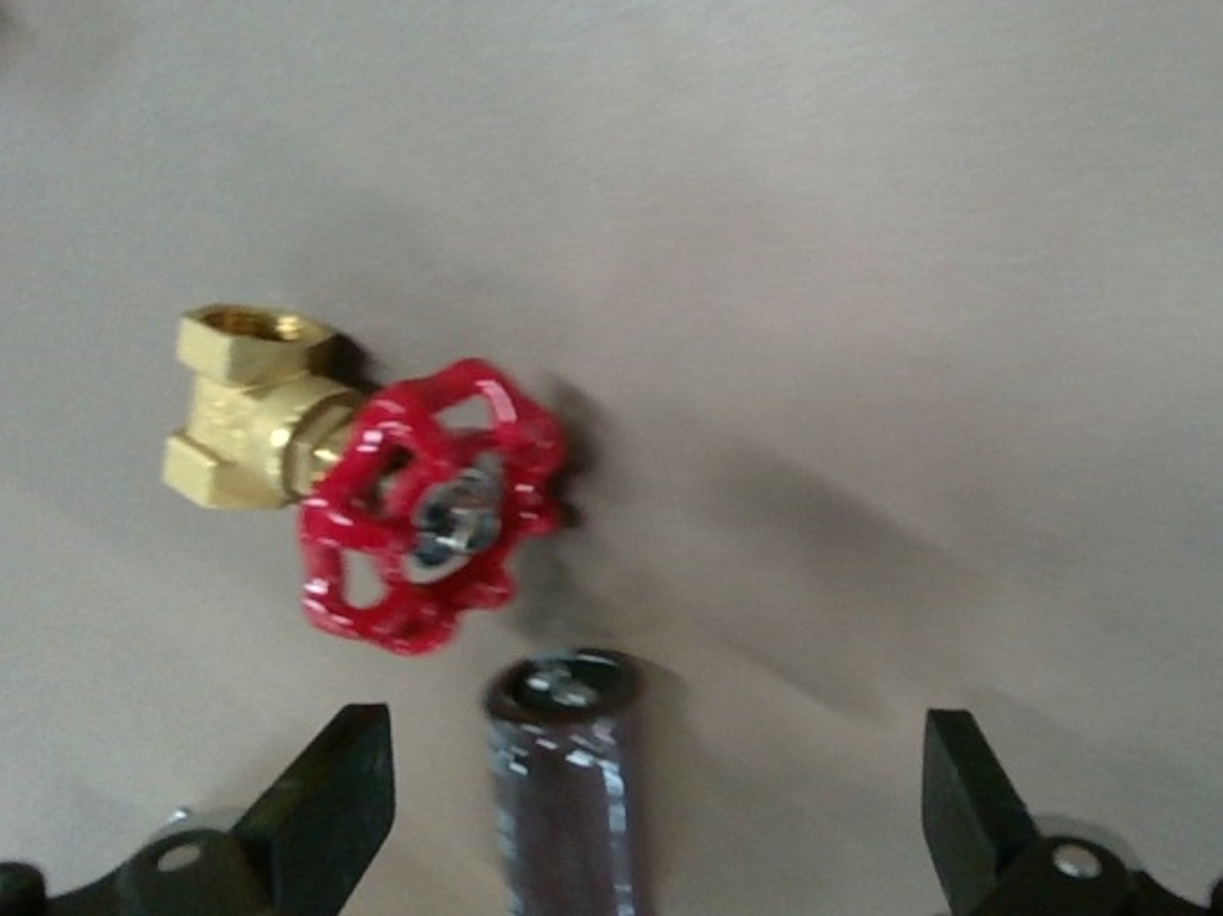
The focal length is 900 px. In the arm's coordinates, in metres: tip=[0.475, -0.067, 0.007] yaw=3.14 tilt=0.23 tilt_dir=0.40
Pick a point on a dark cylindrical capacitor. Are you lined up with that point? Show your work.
Dark cylindrical capacitor: pixel (573, 803)
Where the gripper would land: (679, 715)
Offset right in the picture ≈ -0.014 m
Offset up in the picture ≈ -0.006 m
Picture right, in the arm's axes = (cos(yaw), sin(yaw)) = (cos(3.14), sin(3.14)) = (-1.000, 0.002)
Picture up, in the arm's axes = (-sin(yaw), cos(yaw)) = (-0.002, -1.000)
Move = offset right · picture right + offset up · picture up = -0.014 · (-1.000, 0.002) + (-0.006) · (-0.002, -1.000) = (0.014, 0.006) m
New position = tip + move = (0.475, -0.067) + (0.014, 0.006) = (0.489, -0.061) m
Length of the move = √(0.014² + 0.006²) = 0.015 m
Lined up (within 0.02 m)? 0.015 < 0.02, so yes
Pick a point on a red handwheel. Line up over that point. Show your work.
Red handwheel: pixel (428, 505)
Where the gripper would land: (679, 715)
Offset right in the picture ≈ -0.029 m
Offset up in the picture ≈ 0.052 m
Picture right, in the arm's axes = (cos(yaw), sin(yaw)) = (cos(3.14), sin(3.14)) = (-1.000, 0.002)
Picture up, in the arm's axes = (-sin(yaw), cos(yaw)) = (-0.002, -1.000)
Move = offset right · picture right + offset up · picture up = -0.029 · (-1.000, 0.002) + 0.052 · (-0.002, -1.000) = (0.029, -0.052) m
New position = tip + move = (0.475, -0.067) + (0.029, -0.052) = (0.504, -0.119) m
Length of the move = √(0.029² + (-0.052)²) = 0.060 m
Lined up to begin with (within 0.02 m)? 0.060 ≥ 0.02, so no
